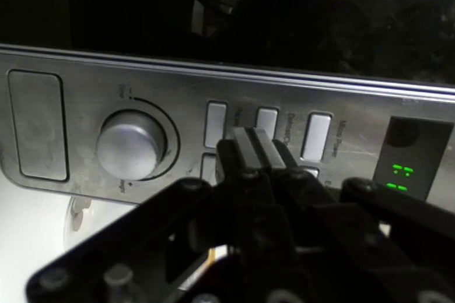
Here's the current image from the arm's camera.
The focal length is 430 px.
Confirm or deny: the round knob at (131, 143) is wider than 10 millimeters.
Yes
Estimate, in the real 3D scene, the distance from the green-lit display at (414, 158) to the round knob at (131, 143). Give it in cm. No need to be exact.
~12 centimeters
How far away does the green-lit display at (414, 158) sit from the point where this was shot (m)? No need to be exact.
It's about 0.18 meters away.
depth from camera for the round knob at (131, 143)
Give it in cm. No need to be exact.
It's 19 centimeters away.
